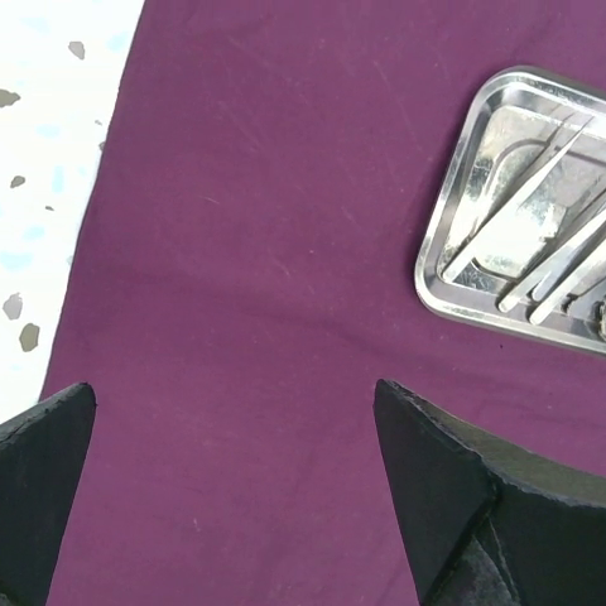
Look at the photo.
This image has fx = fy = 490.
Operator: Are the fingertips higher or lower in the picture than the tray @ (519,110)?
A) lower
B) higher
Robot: A) lower
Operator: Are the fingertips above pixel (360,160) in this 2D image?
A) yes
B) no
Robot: B) no
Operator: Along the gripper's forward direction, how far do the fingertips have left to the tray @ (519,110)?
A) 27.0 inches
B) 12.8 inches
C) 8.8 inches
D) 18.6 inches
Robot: C) 8.8 inches
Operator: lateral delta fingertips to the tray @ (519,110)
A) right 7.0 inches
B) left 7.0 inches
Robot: A) right 7.0 inches
